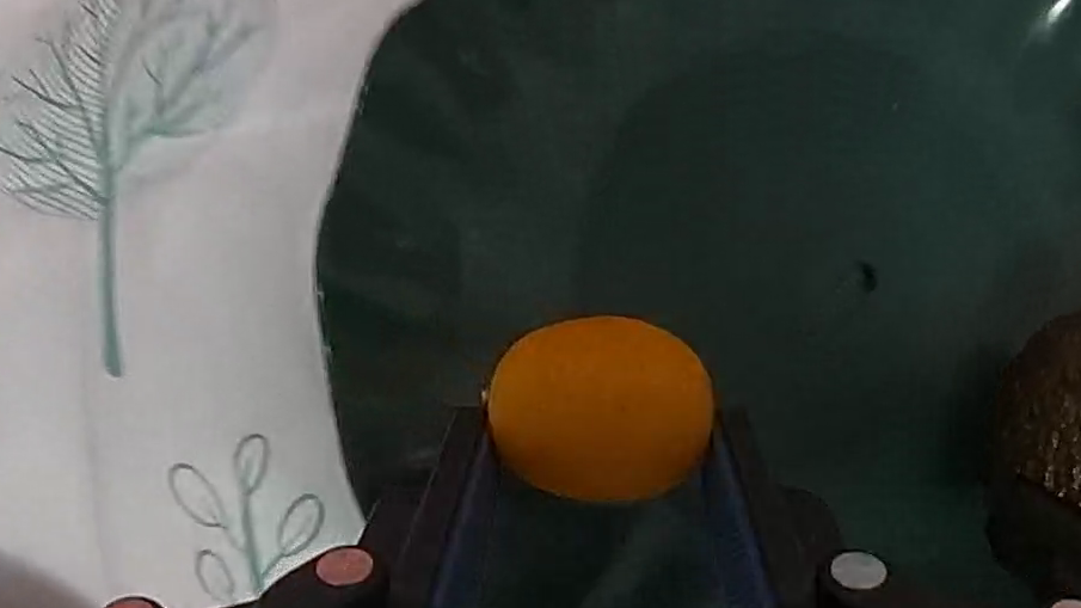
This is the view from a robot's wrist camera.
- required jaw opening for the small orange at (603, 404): 0.04 metres
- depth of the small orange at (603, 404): 0.11 metres
